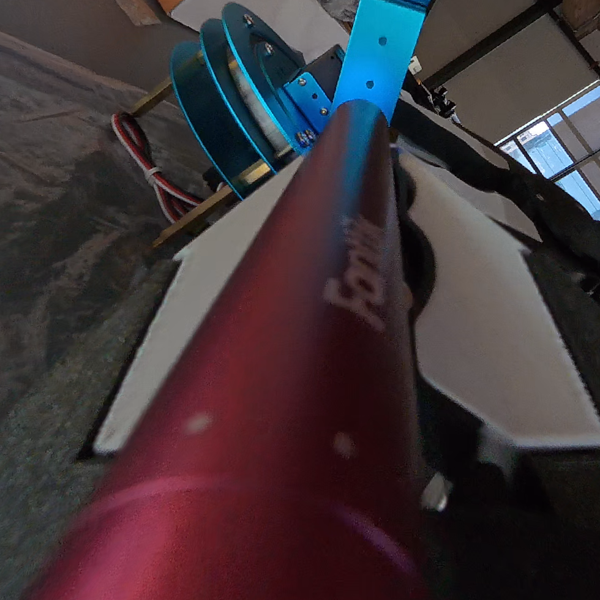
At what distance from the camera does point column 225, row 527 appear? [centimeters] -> Close to 5.4 centimeters.
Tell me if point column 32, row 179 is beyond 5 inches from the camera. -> yes
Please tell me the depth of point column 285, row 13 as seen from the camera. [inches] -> Point column 285, row 13 sits about 15.9 inches away.
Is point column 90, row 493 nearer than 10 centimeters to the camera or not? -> yes
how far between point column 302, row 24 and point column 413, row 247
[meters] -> It comes to 0.420 meters.
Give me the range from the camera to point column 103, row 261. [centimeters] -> 18.2 centimeters.
